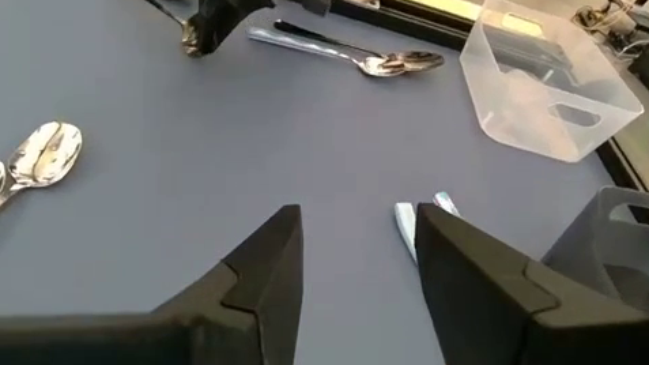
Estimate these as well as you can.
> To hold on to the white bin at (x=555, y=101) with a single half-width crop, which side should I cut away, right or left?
Left
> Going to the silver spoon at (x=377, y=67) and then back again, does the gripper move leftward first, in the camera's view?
No
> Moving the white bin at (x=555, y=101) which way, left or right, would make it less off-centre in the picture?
Left
